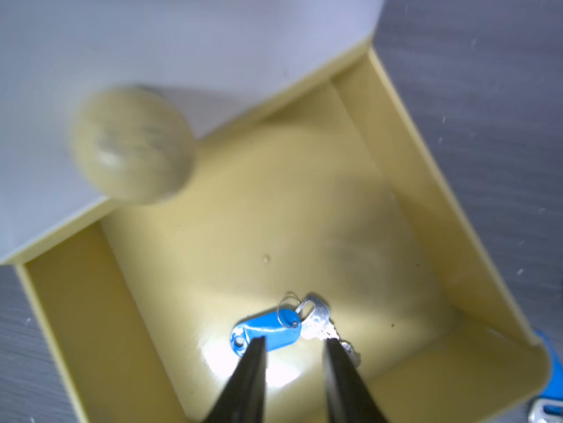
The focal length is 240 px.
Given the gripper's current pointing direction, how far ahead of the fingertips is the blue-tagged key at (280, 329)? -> Roughly 43 mm.
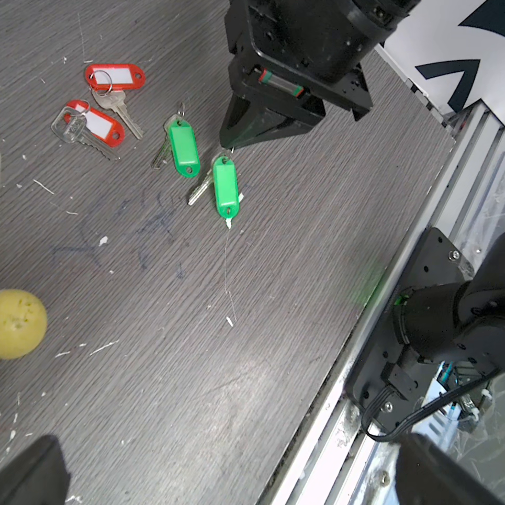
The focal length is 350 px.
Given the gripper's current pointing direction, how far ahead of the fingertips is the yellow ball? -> Roughly 57 mm.
